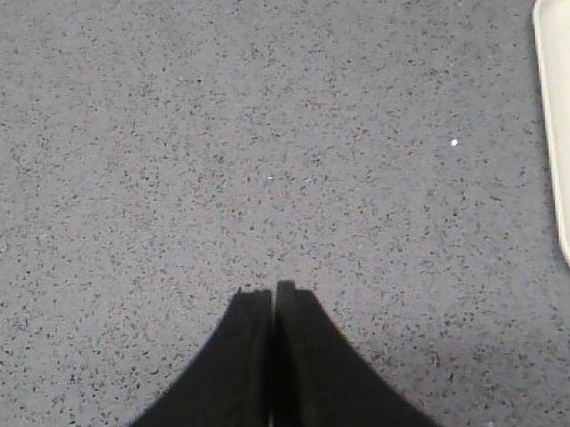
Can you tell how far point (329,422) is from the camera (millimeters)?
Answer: 73 millimeters.
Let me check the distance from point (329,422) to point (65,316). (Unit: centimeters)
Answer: 31.1 centimeters.
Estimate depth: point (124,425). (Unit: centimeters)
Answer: 31.8 centimeters.
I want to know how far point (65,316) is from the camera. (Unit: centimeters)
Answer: 35.3 centimeters.
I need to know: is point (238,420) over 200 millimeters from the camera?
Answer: No.
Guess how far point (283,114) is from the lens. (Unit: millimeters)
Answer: 397 millimeters.
